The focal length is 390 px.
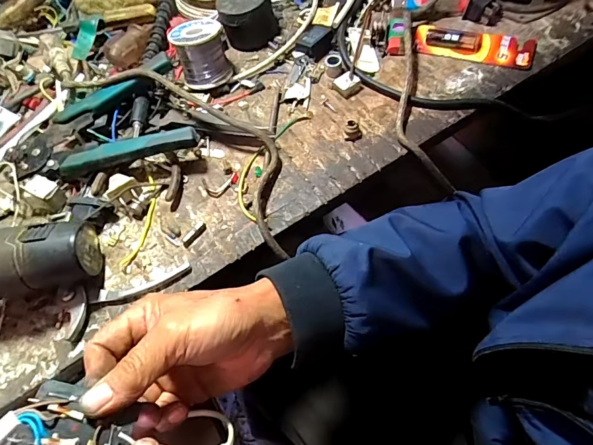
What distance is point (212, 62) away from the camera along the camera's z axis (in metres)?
0.397

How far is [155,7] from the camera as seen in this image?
0.464 meters

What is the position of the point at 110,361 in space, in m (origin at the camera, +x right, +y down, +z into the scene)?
(-0.120, 0.090, 0.254)

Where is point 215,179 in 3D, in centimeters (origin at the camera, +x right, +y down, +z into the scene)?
(-7.5, -4.0, 36.3)

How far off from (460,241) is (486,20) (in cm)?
26.4

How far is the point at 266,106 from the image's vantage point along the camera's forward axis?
40.1cm

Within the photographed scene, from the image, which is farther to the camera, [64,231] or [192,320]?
[64,231]

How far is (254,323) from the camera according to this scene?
266 millimetres

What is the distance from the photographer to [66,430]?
21.8cm

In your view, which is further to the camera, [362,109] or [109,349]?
[362,109]

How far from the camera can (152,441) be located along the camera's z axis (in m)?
0.222

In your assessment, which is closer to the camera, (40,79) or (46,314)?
(46,314)

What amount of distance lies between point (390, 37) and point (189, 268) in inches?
12.78

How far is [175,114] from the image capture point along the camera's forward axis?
1.263 feet

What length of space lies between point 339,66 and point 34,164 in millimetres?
313

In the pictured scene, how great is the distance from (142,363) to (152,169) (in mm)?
199

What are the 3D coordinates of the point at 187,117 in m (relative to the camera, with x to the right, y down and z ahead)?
(-0.105, -0.101, 0.379)

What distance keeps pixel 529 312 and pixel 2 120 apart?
520 mm

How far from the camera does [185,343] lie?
243 mm

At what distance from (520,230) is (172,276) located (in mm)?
285

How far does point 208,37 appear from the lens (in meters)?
0.375

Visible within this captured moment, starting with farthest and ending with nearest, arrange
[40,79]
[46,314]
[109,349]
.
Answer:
[40,79]
[46,314]
[109,349]

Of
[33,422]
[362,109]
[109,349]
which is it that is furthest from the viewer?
[362,109]
